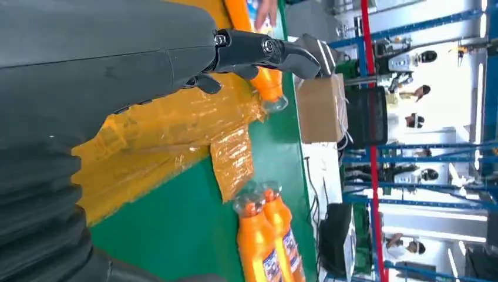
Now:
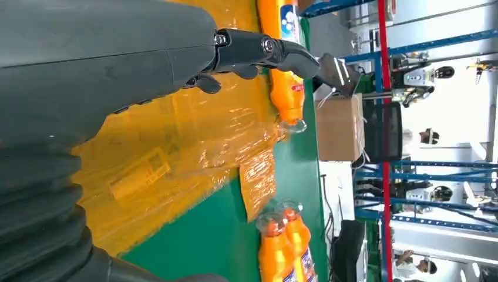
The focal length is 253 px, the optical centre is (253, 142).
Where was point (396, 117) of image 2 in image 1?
[381, 102]
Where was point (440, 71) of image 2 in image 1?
[423, 56]
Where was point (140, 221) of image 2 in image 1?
[93, 199]
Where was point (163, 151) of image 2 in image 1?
[118, 124]
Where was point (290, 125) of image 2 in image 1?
[267, 104]
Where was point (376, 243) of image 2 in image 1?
[366, 228]
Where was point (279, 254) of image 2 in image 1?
[257, 234]
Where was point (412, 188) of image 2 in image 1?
[400, 172]
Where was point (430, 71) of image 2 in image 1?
[413, 56]
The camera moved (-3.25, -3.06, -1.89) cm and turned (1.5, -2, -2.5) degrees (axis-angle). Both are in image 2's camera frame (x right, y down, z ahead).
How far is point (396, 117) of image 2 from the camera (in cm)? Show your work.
In image 1: (381, 102)
Lens distortion: small
With the camera's turn undone = (381, 102) rotated by (-1.5, 2, 2.5) degrees = (393, 114)
Parallax in x = 393 - 396 = -3 px, too small to triangulate
Depth ~ 170.2 cm
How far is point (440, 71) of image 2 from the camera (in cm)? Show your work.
In image 1: (423, 56)
Lens distortion: small
With the camera's turn undone = (423, 56) rotated by (-1.5, 2, 2.5) degrees = (438, 69)
Parallax in x = 438 - 440 = -2 px, too small to triangulate
Depth ~ 293.2 cm
